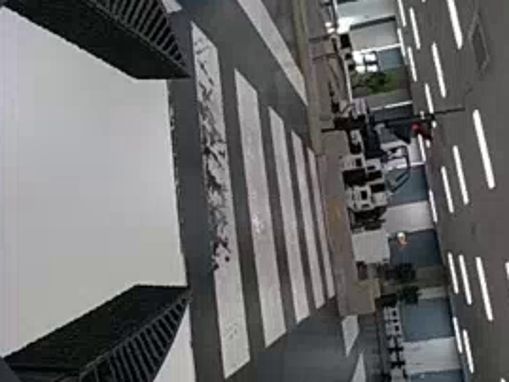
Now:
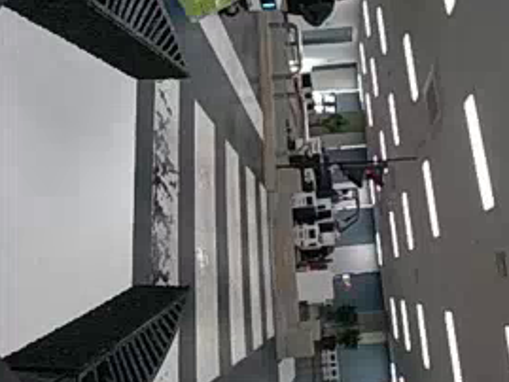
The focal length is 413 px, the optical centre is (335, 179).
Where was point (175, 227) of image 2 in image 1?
[229, 195]
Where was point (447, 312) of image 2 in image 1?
[508, 264]
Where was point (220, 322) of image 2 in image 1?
[281, 283]
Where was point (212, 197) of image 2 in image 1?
[262, 164]
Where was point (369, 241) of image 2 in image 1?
[422, 198]
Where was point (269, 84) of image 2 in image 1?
[307, 47]
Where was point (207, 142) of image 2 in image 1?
[251, 110]
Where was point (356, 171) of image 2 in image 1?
[403, 127]
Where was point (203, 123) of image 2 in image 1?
[245, 91]
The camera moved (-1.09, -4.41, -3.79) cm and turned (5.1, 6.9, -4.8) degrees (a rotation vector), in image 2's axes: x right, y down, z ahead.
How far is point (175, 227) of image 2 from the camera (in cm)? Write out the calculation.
In image 1: (229, 195)
Lens distortion: small
With the camera's turn undone = (229, 195) rotated by (-5.1, -6.9, 4.8) degrees = (171, 222)
Disparity in y = 222 - 227 = -5 px, too small to triangulate
Estimated depth ≈ 275.8 cm
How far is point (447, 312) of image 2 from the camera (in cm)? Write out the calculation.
In image 1: (508, 264)
Lens distortion: small
With the camera's turn undone = (508, 264) rotated by (-5.1, -6.9, 4.8) degrees = (446, 311)
Disparity in x = 446 - 447 = -1 px, too small to triangulate
Estimated depth ≈ 633.7 cm
